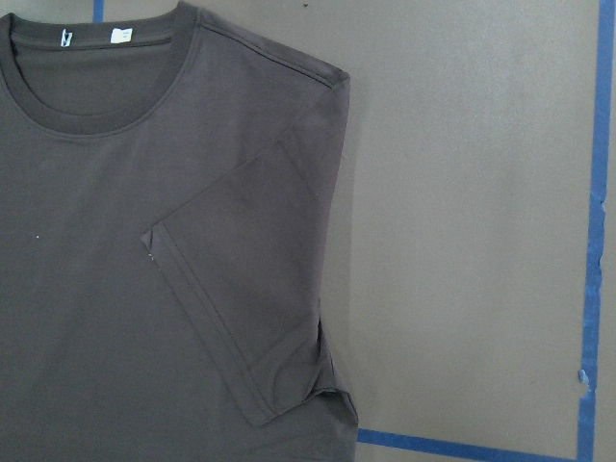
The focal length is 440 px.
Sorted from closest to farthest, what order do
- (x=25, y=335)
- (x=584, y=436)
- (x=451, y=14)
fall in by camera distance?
(x=584, y=436)
(x=451, y=14)
(x=25, y=335)

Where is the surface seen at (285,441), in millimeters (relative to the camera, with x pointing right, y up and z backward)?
(-17, -155, -326)

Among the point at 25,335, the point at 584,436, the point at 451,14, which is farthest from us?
the point at 25,335

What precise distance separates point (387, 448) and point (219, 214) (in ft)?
0.695

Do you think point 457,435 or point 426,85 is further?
point 426,85

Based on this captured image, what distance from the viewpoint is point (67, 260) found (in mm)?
372

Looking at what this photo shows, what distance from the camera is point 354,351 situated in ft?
1.063

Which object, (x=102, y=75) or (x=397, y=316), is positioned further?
(x=102, y=75)

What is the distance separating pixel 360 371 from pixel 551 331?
0.436 feet

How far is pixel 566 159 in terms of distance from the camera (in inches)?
12.03

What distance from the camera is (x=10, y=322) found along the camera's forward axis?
377 mm

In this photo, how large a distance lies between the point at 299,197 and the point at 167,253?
0.115 metres

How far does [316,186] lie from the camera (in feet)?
1.101

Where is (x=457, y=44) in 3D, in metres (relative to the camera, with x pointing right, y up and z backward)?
(0.109, 0.135, -0.325)

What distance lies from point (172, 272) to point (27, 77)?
8.91 inches

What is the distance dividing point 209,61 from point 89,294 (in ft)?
0.703

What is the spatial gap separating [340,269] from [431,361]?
9.1 centimetres

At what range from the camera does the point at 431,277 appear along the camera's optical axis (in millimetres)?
317

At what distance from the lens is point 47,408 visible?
36.5 centimetres

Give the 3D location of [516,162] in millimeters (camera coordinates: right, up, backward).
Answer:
(145, 47, -312)

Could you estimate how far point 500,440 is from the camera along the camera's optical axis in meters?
0.301

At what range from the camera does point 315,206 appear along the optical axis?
335mm
